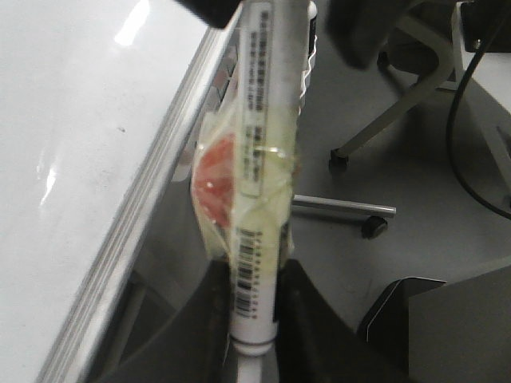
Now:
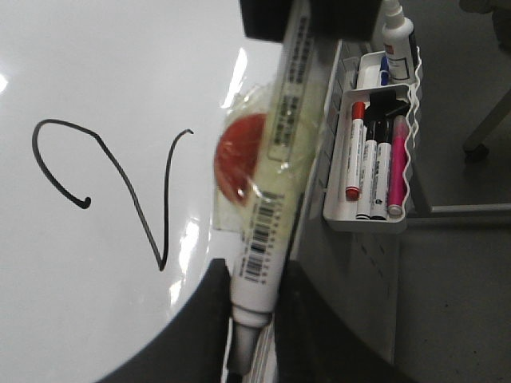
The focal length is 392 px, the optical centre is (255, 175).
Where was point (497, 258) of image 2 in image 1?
[337, 250]
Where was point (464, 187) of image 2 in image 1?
[324, 183]
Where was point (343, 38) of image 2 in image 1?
moved
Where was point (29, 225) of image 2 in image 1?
out of view
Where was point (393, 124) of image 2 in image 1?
hidden
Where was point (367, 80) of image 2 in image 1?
hidden
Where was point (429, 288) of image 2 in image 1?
hidden
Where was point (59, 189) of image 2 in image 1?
out of view
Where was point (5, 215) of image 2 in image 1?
out of view
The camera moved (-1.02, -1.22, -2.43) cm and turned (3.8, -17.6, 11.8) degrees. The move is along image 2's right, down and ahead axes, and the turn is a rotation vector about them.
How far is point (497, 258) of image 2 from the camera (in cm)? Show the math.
In image 1: (337, 250)
Lens distortion: small
With the camera's turn undone = (337, 250) rotated by (-3.8, 17.6, -11.8) degrees = (497, 254)
Shift in y = 254 - 258 = -4 px, too small to triangulate
Depth: about 97.9 cm
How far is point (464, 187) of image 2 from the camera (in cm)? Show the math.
In image 1: (324, 183)
Lens distortion: small
With the camera's turn undone = (324, 183) rotated by (-3.8, 17.6, -11.8) degrees = (462, 182)
Shift in y = 182 - 187 = -5 px, too small to triangulate
Depth: about 110.1 cm
